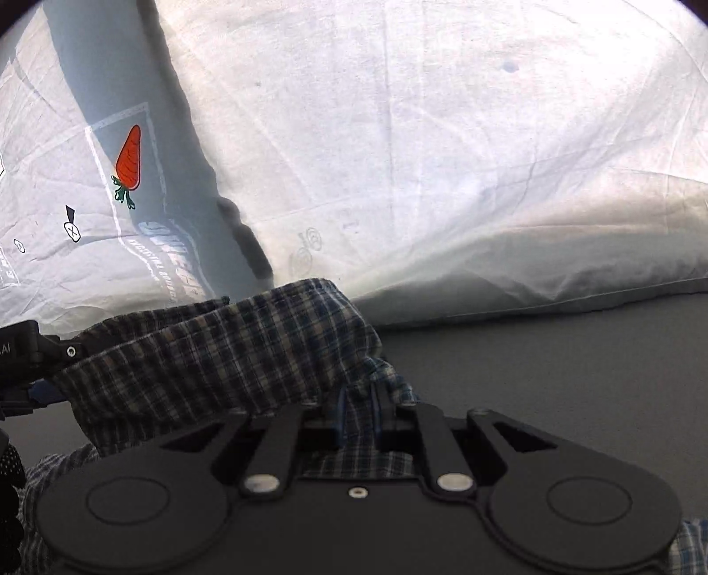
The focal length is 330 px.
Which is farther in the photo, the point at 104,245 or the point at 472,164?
the point at 104,245

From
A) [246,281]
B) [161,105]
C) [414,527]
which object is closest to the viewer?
[414,527]

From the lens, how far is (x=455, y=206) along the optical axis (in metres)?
0.159

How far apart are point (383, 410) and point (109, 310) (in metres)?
0.370

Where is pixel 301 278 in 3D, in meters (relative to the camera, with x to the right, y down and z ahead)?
(-0.038, -0.017, 0.203)

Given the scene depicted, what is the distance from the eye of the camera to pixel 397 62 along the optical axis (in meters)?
0.113

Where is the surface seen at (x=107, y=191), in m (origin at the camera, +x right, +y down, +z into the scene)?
(-0.195, -0.088, 0.184)

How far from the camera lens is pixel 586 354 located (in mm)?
149

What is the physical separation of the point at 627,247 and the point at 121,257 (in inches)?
15.42

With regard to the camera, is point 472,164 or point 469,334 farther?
point 469,334

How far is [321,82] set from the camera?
0.123m

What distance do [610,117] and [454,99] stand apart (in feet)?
0.278

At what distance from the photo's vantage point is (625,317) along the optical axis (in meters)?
0.155

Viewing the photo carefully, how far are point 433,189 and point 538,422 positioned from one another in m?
0.124

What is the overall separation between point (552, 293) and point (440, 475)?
15.6cm

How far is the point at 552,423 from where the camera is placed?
0.423 ft

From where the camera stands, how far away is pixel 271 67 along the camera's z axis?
119mm

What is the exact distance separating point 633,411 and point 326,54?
22.0 centimetres

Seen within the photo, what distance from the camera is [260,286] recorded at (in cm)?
21.4

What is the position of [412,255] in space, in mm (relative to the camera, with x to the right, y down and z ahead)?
(28, -29, 183)

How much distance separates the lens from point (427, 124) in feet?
0.433

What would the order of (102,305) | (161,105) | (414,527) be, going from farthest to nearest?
(102,305)
(161,105)
(414,527)

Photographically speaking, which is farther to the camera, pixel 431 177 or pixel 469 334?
pixel 469 334
